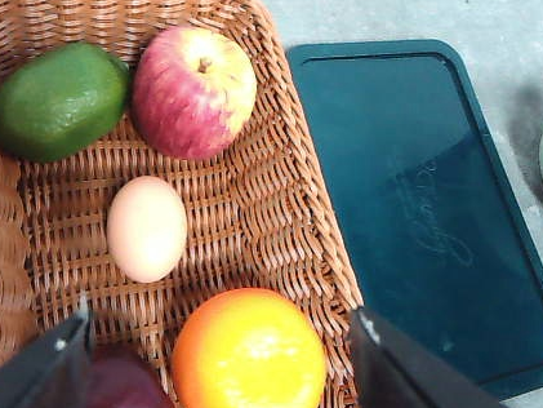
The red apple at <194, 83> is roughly 0.067 metres across.
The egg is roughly 0.042 metres across.
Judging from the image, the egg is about 0.059 metres long.
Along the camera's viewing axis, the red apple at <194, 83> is 0.314 metres out.
